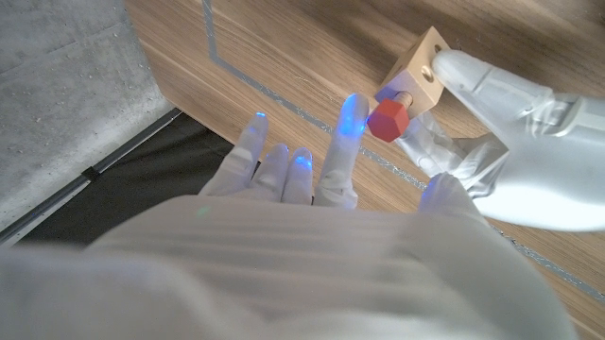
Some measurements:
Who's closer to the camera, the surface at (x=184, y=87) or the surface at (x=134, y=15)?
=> the surface at (x=134, y=15)
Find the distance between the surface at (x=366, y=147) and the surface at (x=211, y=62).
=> 355 mm
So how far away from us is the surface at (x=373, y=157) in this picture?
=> 406 mm
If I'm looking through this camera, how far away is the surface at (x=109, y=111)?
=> 554 mm
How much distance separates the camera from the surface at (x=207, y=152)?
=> 623 mm
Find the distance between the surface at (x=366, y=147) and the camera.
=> 399 mm
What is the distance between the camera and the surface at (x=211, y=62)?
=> 437 mm
